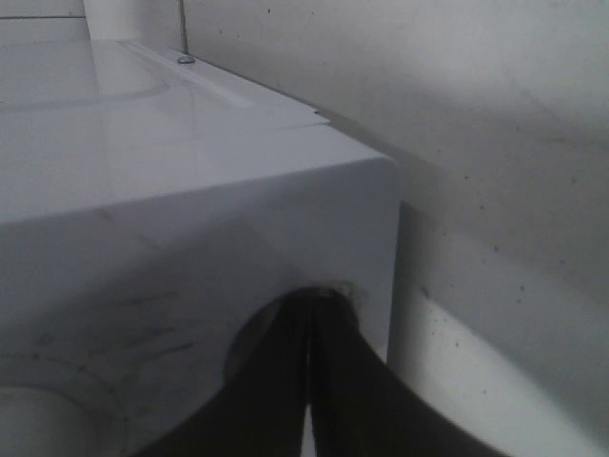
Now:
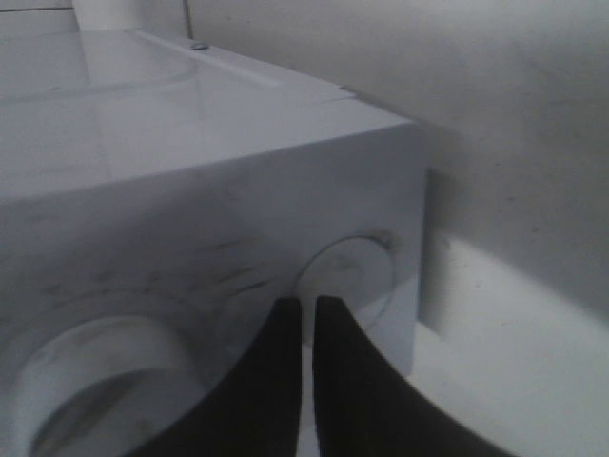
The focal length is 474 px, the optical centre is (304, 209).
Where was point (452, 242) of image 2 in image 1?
[430, 292]
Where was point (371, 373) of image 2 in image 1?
on the gripper
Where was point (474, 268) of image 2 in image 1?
[457, 324]
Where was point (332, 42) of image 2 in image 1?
[313, 59]
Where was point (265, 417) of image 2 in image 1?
on the gripper
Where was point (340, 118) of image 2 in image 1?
[298, 148]
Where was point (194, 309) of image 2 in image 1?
[98, 377]
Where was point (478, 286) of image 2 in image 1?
[461, 346]
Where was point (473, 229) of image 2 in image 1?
[456, 281]
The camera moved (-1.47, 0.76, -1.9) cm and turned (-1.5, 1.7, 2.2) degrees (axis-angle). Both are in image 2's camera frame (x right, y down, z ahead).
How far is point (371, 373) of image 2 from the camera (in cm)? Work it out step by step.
Match in image 1: it moves with the camera, so can't triangulate
Depth ≈ 8.2 cm
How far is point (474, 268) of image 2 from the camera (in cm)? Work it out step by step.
Match in image 1: (457, 324)
Lens distortion: small
With the camera's turn undone = (457, 324) rotated by (1.5, -1.7, -2.2) degrees = (445, 304)
Disparity in y = 304 - 268 = 36 px
Pixels from centre = 304 - 209 = 95 px
Depth = (focal length × move down - pixels from centre × move ahead) / disparity = (474 × 0.76 - 95 × (-1.9)) / 36 = (360.24 - (-180.5)) / 36 = 540.74 / 36 = 15.0 cm
